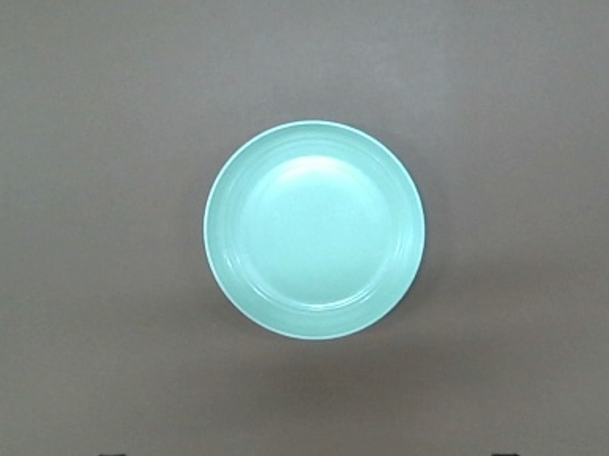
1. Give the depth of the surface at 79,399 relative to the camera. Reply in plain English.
The distance from the camera to the surface at 79,399 is 610mm.
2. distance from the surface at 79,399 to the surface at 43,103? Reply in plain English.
The surface at 79,399 and the surface at 43,103 sit about 285mm from each other.
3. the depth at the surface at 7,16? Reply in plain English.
From the viewpoint of this photo, the surface at 7,16 is 576mm away.
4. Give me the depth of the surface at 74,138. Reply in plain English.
From the lens, the surface at 74,138 is about 583mm away.
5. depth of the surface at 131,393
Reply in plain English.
The camera depth at the surface at 131,393 is 605mm.
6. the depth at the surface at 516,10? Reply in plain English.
The camera sees the surface at 516,10 at a depth of 540mm.
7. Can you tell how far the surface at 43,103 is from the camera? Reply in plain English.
The surface at 43,103 appears at a camera distance of 582mm.
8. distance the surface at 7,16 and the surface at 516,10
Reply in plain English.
Straight-line distance, the surface at 7,16 to the surface at 516,10: 462mm.
